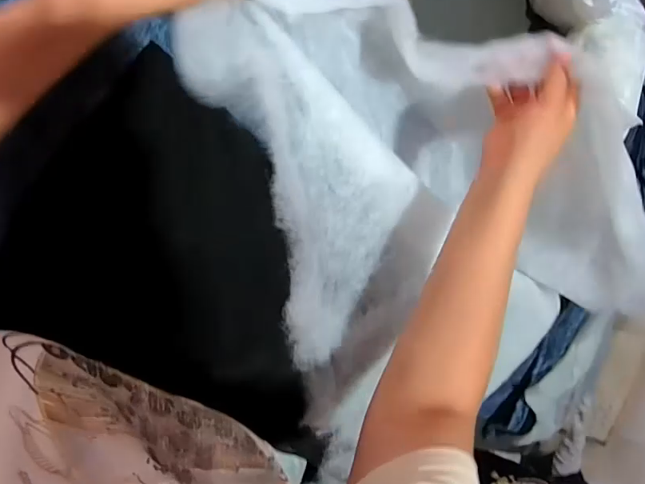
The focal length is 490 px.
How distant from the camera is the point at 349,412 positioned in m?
0.569

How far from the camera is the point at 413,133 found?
0.545 metres

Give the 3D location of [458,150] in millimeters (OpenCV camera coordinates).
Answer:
(163, -103, 559)

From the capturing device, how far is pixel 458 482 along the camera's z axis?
324 millimetres

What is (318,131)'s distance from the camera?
1.424ft

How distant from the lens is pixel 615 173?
0.457 metres

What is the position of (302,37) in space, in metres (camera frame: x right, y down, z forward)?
(-0.015, -0.180, 0.408)

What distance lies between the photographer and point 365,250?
49.0cm

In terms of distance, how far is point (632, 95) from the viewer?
78.6 centimetres

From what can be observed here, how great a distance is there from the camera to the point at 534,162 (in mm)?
391

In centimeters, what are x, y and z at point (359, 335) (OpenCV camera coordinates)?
(4.0, 10.1, 52.3)

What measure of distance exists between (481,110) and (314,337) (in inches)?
11.76

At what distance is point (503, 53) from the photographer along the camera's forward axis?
0.410 metres
